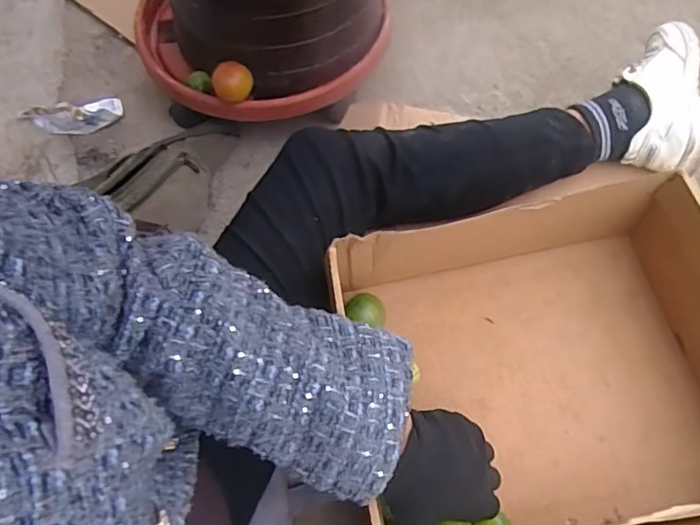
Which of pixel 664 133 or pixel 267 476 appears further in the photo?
pixel 664 133

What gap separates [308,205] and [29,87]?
579mm

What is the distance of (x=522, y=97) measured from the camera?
32.08 inches

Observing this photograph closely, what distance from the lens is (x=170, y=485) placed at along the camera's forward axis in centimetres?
34.0

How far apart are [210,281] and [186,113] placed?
47.8cm

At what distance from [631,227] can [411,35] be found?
1.560 ft

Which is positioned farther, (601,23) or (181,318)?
(601,23)

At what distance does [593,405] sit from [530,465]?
0.083 metres

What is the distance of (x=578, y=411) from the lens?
0.506 meters

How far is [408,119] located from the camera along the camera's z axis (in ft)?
2.183

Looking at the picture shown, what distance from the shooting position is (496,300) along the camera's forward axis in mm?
558

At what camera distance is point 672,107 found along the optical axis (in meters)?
0.600

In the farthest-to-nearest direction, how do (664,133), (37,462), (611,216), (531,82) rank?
(531,82) → (664,133) → (611,216) → (37,462)

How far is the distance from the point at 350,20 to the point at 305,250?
33.4 cm

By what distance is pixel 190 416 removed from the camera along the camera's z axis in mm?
363

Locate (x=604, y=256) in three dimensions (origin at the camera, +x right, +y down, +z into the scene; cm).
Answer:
(26.9, -0.6, 57.4)

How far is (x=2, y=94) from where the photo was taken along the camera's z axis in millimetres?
824

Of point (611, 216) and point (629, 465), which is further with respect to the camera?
point (611, 216)

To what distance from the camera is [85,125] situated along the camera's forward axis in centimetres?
77.2

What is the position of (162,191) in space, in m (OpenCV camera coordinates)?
(-0.226, -0.086, 0.664)

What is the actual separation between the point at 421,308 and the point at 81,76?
655mm

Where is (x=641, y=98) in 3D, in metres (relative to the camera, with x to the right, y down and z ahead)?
(0.326, -0.184, 0.608)

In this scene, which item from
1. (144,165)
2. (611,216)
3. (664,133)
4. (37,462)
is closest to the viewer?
(37,462)
